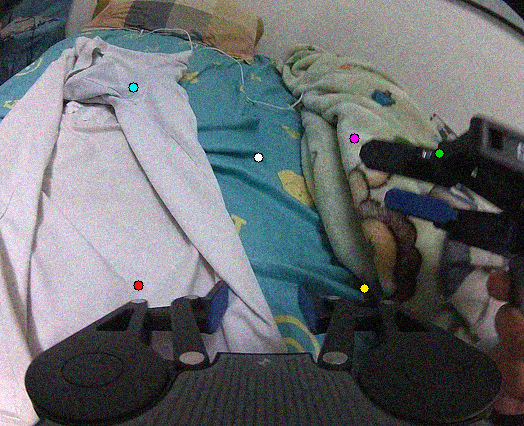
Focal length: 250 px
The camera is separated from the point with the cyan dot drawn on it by 10.7in.
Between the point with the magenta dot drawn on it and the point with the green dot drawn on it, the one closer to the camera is the point with the green dot drawn on it.
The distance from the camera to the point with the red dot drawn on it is 6.0in.
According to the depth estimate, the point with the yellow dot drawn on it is 11.4in from the camera.
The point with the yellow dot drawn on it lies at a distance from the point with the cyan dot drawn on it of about 16.7in.
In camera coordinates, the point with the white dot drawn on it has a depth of 14.1in.
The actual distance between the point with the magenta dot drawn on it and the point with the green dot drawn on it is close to 9.5in.
